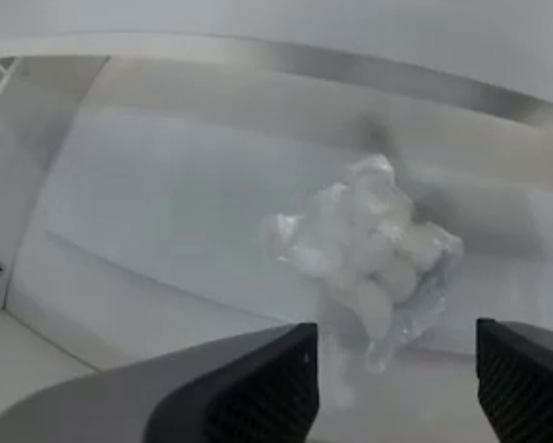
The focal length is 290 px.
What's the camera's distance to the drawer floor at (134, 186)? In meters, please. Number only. 0.231
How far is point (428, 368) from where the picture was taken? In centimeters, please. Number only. 16.0
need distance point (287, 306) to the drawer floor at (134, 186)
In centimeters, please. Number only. 14.5
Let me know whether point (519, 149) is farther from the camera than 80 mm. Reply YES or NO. YES.
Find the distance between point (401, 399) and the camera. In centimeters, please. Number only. 16.1
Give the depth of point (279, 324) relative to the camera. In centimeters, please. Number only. 18.3
